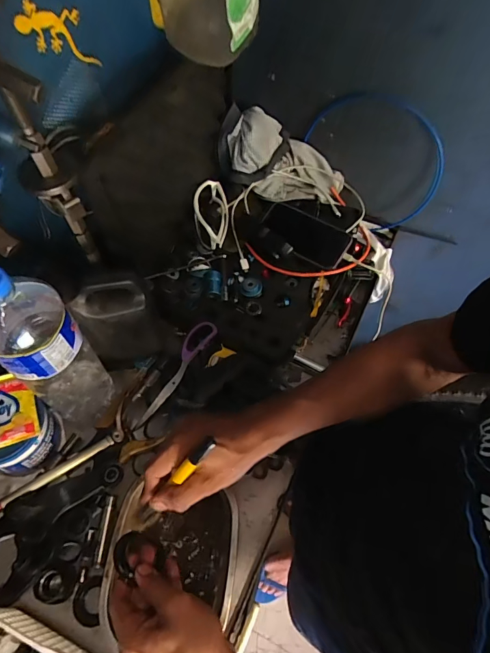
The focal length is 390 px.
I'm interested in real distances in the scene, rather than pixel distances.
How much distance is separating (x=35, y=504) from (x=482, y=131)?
80.3 centimetres

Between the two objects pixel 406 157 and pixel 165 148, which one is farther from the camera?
pixel 406 157

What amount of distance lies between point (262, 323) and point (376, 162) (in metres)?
0.376

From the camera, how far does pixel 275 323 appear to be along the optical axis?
60.6 cm

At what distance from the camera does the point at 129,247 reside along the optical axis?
0.566 m

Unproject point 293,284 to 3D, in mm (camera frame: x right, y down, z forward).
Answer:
(80, -69, 641)

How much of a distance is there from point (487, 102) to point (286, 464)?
569 millimetres

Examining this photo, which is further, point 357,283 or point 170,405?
point 357,283

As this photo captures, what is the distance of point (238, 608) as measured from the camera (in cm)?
46.1

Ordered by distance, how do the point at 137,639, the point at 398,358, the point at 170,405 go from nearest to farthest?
the point at 137,639 → the point at 398,358 → the point at 170,405

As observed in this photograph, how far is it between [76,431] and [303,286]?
416 mm

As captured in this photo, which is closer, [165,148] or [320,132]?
[165,148]

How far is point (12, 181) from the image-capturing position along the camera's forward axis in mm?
408

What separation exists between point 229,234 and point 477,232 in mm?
449

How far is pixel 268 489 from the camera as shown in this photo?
537 millimetres

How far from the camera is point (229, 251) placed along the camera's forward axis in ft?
2.203

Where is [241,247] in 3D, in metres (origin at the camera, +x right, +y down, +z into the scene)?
(-0.007, -0.136, 0.678)

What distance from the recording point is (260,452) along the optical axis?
1.324ft

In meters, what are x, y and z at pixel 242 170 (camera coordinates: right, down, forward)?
(-0.004, -0.275, 0.693)

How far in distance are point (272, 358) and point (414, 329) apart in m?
0.217

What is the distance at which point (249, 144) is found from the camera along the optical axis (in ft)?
2.223

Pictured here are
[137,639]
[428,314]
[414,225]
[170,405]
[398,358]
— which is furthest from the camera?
[428,314]

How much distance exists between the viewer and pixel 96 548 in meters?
0.476
